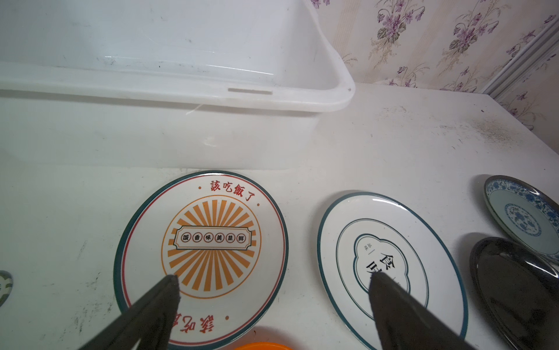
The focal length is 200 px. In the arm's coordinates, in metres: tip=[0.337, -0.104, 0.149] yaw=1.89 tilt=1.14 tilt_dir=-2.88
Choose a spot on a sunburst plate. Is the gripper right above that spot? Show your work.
Sunburst plate: at (212, 236)
Spot straight below the gripper: (257, 313)
Error right in the picture ≈ -0.057 m
Error up in the picture ≈ 0.072 m
Picture right, in the arm's axes = (cos(yaw), sin(yaw)) = (cos(1.89), sin(1.89)) = (-0.314, 0.949)
Picture up, in the arm's axes = (-sin(yaw), cos(yaw)) = (-0.949, -0.314)
Move = error right × picture right + error up × picture up = -0.057 × (-0.314, 0.949) + 0.072 × (-0.949, -0.314) = (-0.050, -0.077) m
Goal = tip + move = (0.337, -0.104) + (-0.050, -0.077) = (0.287, -0.181) m
Length of the move = √((-0.050)² + (-0.077)²) = 0.092 m
Lined up (within 0.02 m)? 0.092 ≥ 0.02, so no
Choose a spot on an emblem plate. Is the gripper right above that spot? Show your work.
Emblem plate: at (393, 230)
Spot straight below the gripper: (257, 313)
Error right in the picture ≈ 0.186 m
Error up in the picture ≈ 0.091 m
Picture right, in the arm's axes = (cos(yaw), sin(yaw)) = (cos(1.89), sin(1.89)) = (-0.314, 0.949)
Picture up, in the arm's axes = (-sin(yaw), cos(yaw)) = (-0.949, -0.314)
Move = error right × picture right + error up × picture up = 0.186 × (-0.314, 0.949) + 0.091 × (-0.949, -0.314) = (-0.145, 0.148) m
Goal = tip + move = (0.337, -0.104) + (-0.145, 0.148) = (0.192, 0.044) m
Length of the move = √((-0.145)² + 0.148²) = 0.207 m
Lined up (within 0.02 m)? 0.207 ≥ 0.02, so no
